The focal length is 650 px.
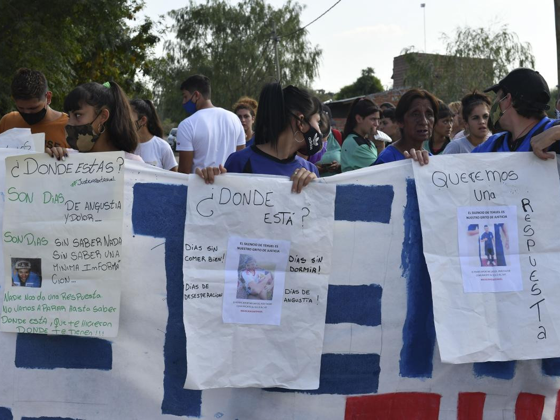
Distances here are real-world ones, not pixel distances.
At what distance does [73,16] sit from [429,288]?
10.2 m

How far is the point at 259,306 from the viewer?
2773 millimetres

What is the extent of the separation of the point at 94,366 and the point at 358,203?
137 cm

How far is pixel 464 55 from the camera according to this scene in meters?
20.0

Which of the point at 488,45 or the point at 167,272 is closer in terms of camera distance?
the point at 167,272

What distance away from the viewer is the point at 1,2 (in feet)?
34.3

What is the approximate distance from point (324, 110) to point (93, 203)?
132 inches

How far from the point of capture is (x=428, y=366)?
2.92 meters

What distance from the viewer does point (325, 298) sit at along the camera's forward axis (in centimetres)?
281

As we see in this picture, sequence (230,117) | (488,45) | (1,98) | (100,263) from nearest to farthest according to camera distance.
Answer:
(100,263), (230,117), (1,98), (488,45)

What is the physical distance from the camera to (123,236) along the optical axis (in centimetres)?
282

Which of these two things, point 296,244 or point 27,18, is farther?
point 27,18

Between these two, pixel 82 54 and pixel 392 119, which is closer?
pixel 392 119

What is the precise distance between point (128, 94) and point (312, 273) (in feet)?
48.9

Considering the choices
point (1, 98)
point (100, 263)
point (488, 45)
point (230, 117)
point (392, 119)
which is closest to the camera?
point (100, 263)

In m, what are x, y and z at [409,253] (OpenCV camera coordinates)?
(0.59, 0.20, 2.91)

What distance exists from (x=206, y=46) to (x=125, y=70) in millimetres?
19266

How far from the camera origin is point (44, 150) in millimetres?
2908

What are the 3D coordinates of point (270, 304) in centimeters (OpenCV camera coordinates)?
(-4, 41, 277)

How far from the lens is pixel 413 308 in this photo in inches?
115

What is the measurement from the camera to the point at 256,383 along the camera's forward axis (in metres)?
2.76

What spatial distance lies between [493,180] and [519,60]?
18.2 meters

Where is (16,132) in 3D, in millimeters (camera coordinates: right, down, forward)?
(-1339, -394, 3294)
